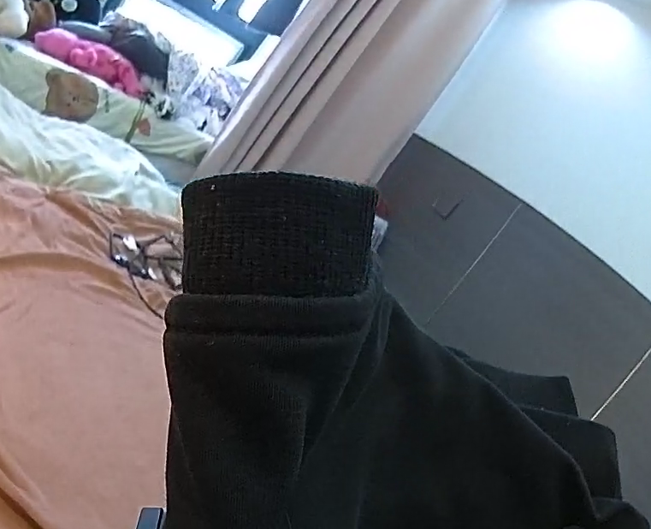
For the surface at (x=555, y=151) and the surface at (x=204, y=205), how much farther from the camera is the first? [inches] Leave out the unit.
Answer: 68.0
Judging by depth only, is the surface at (x=90, y=145) nearer to the viewer than the black garment @ (x=292, y=393)? Return a boolean.
Answer: false
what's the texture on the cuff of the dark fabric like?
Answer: It has a ribbed knit texture.
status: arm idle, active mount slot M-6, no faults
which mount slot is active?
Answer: M-6
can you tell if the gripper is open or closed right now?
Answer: No, the jaws aren't visible in this view, so I can't tell.
distance camera the surface at (x=153, y=304)
[inches] Leave out the unit.
Answer: 33.5
Need depth of the surface at (x=76, y=466) from the camera. [inches] Leave out the unit.
Answer: 17.0
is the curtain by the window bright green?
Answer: No, it's a pale pinkish beige.
